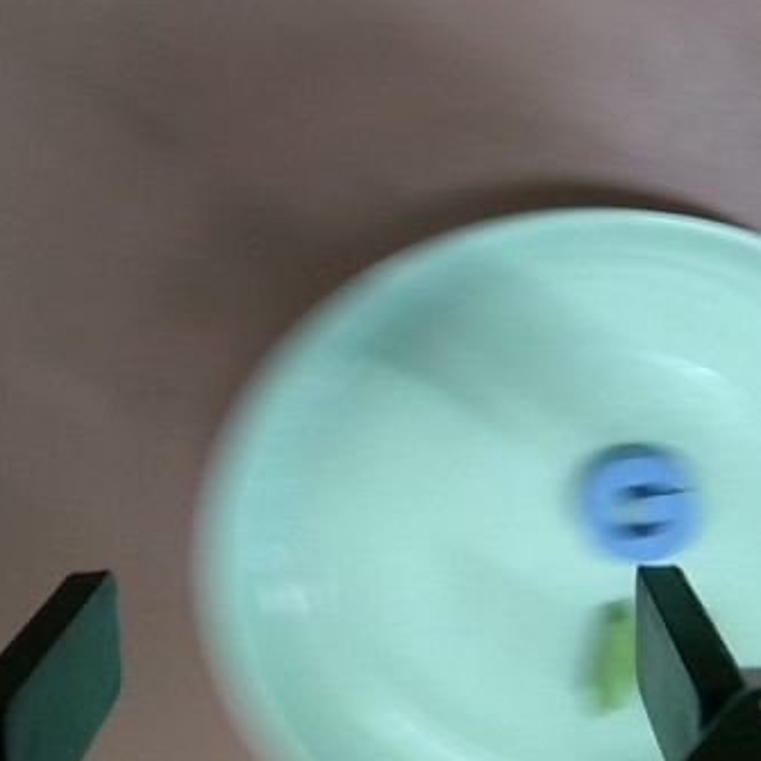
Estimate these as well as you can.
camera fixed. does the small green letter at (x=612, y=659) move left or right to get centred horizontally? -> Left
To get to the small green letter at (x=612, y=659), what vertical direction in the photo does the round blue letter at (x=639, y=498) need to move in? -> Down
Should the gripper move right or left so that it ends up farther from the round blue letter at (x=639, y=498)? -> Left
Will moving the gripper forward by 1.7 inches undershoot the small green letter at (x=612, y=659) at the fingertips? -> Yes
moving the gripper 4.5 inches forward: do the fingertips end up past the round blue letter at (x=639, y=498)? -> Yes
